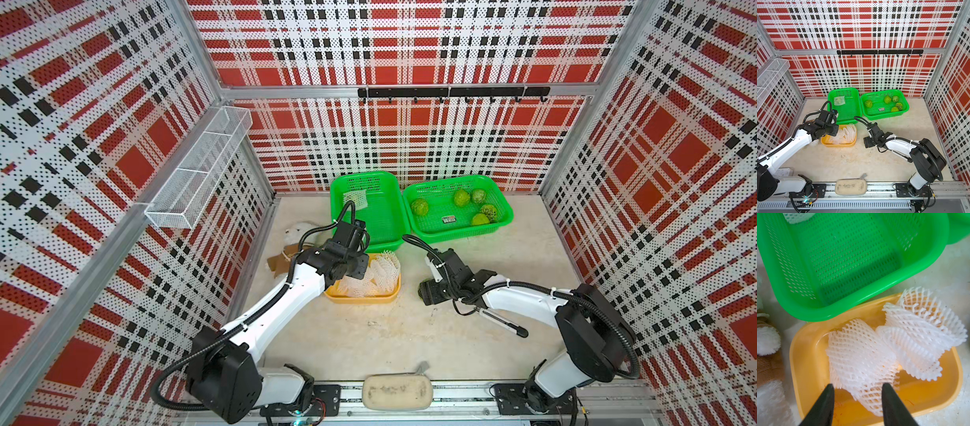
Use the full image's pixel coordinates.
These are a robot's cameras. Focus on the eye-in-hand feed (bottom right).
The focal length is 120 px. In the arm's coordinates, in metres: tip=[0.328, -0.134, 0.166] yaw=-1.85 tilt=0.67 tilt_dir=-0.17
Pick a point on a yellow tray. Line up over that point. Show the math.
Yellow tray: pixel (805, 364)
Spot straight below the gripper: (863, 368)
Gap right in the image ≈ -0.104 m
Gap up in the image ≈ 0.003 m
Image right, in the arm's axes = (cos(yaw), sin(yaw)) = (cos(-1.85), sin(-1.85)) = (-0.276, -0.961)
Image up, in the arm's axes = (-sin(yaw), cos(yaw)) = (0.961, -0.276)
Move = gap right · image right + gap up · image up = -0.104 · (-0.276, -0.961) + 0.003 · (0.961, -0.276) = (0.032, 0.099) m
Goal = tip + move = (0.328, -0.134) + (0.032, 0.099) = (0.360, -0.035) m
Length of the move = √(0.032² + 0.099²) = 0.104 m
Already lined up (within 0.02 m)? 0.104 ≥ 0.02, so no
